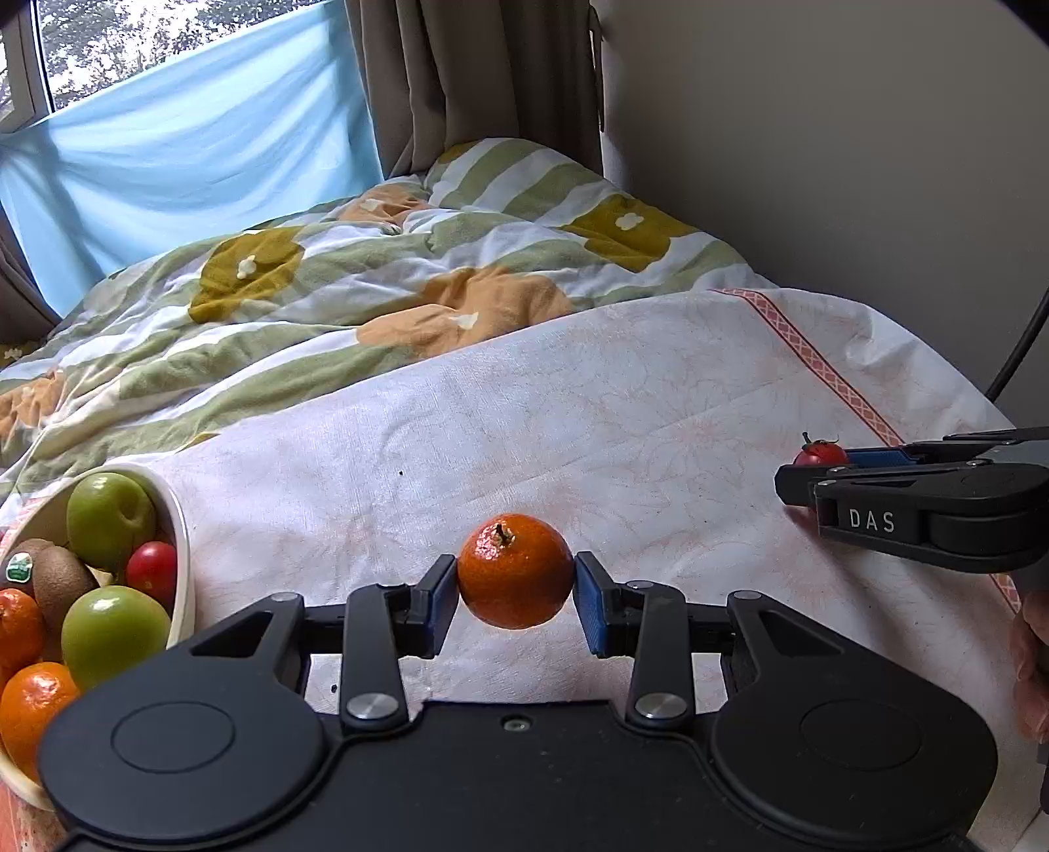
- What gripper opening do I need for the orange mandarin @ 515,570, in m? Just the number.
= 0.034
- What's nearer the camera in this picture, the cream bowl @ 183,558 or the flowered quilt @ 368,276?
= cream bowl
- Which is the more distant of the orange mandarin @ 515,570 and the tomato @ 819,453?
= tomato
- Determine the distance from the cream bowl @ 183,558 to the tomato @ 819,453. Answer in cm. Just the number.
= 28.9
